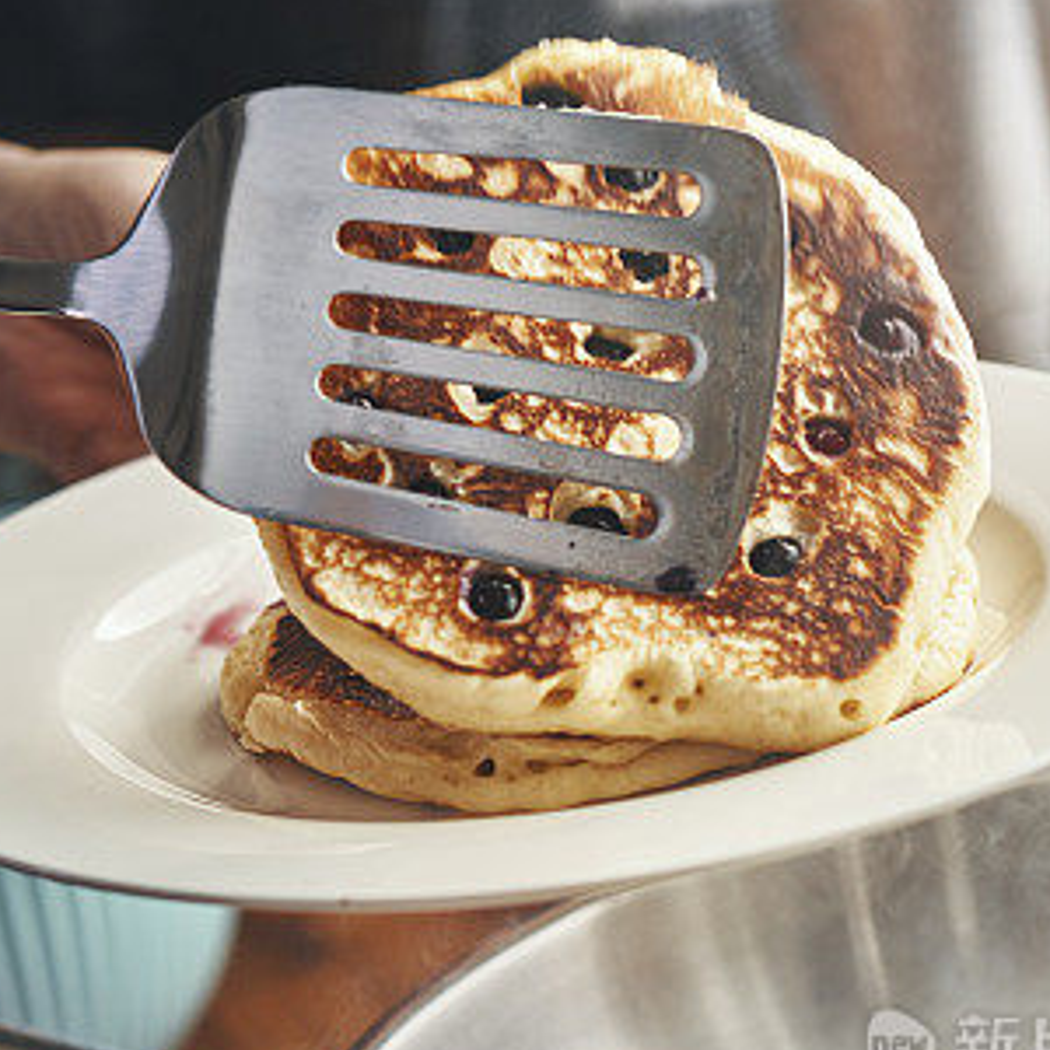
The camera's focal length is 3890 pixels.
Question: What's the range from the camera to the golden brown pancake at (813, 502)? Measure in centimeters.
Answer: 71.2 cm

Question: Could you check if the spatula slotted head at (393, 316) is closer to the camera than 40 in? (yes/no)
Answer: yes

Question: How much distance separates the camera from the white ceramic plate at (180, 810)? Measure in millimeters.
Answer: 683 mm

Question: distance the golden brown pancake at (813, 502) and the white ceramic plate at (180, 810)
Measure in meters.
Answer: 0.131 m

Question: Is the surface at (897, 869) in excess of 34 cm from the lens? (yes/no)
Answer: yes

